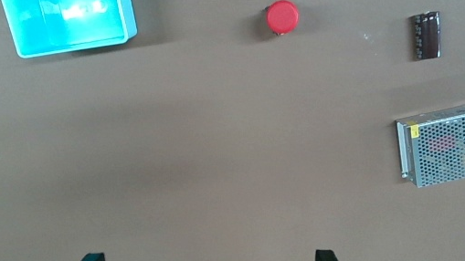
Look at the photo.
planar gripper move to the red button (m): 0.066 to the right, 0.174 up
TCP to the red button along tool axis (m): 0.275
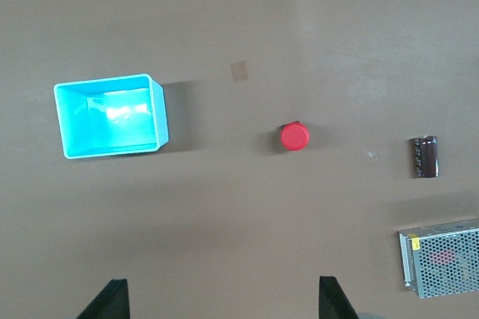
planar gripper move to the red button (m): 0.076 to the right, 0.076 up
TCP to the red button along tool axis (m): 0.286
